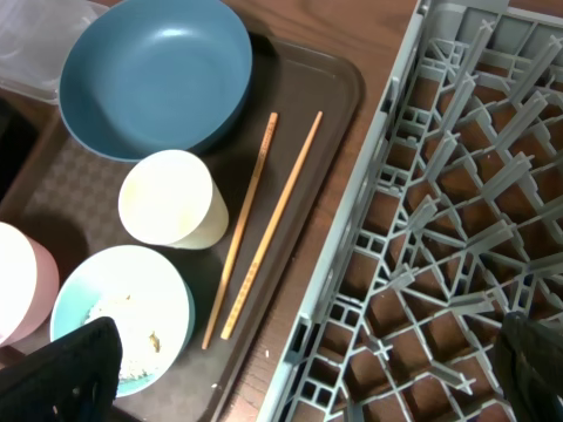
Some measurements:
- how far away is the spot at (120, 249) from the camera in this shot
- About 33.2 centimeters from the camera.
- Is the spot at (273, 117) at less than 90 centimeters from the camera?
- yes
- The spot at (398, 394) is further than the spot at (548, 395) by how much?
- Close to 22.5 centimeters.
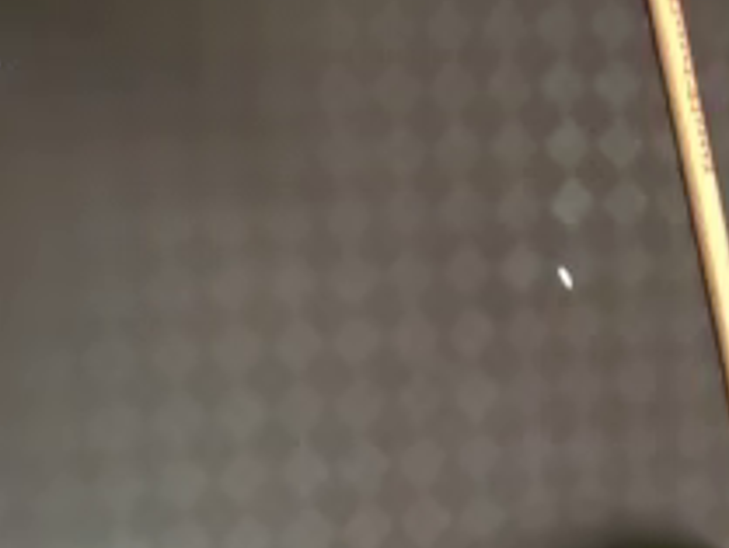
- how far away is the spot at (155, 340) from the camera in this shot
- About 30.6 centimeters from the camera.
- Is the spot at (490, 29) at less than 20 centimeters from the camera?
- no
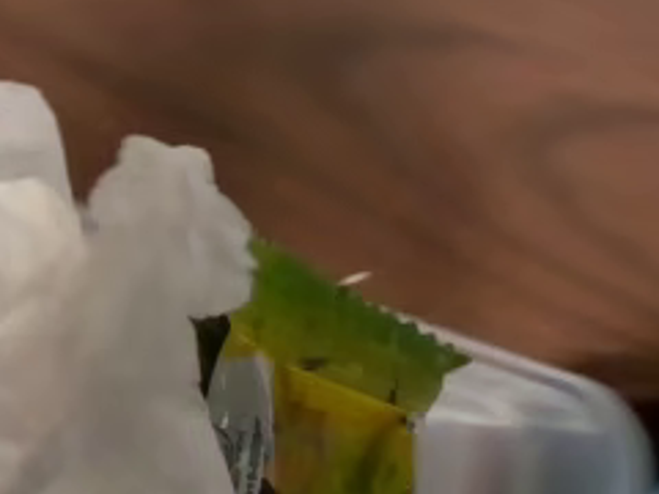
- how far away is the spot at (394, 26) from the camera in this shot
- About 32.8 centimeters from the camera.
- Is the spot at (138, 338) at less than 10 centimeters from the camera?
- yes
